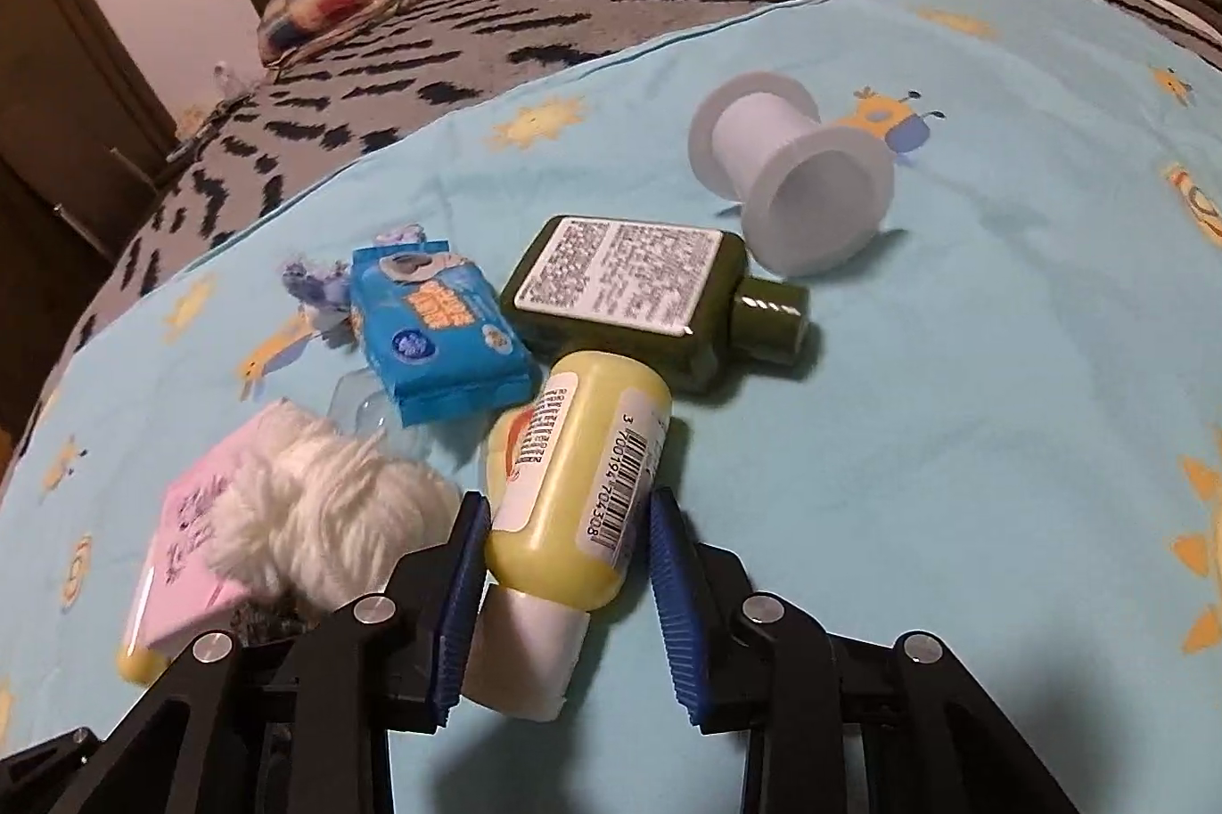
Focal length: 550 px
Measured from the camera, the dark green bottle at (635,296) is 5.3 inches away.
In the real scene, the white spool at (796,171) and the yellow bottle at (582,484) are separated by 3.7 inches, point to point.
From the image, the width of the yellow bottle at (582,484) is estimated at 1.2 inches.
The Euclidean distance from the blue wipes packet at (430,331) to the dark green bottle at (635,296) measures 2.4 inches.
